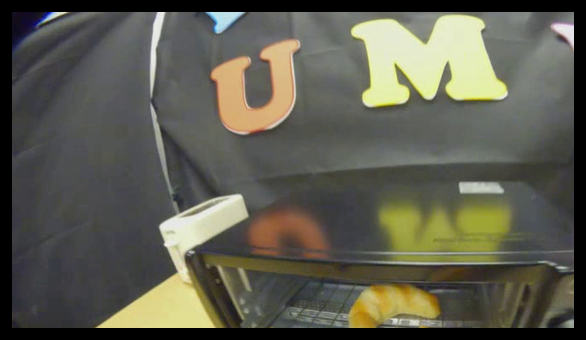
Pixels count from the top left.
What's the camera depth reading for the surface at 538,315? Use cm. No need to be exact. About 9 centimetres
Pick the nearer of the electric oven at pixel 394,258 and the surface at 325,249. The electric oven at pixel 394,258
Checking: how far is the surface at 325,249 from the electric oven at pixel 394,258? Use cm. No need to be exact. About 5 centimetres
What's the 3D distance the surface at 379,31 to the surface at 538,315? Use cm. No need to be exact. About 76 centimetres
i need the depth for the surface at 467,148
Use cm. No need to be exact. About 52 centimetres
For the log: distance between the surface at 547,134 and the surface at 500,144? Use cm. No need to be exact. About 13 centimetres
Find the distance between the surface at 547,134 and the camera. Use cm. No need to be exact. About 41 centimetres
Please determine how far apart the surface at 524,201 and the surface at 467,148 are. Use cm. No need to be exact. About 38 centimetres
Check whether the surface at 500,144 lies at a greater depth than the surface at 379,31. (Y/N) N
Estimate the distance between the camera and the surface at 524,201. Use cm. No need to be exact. About 20 centimetres
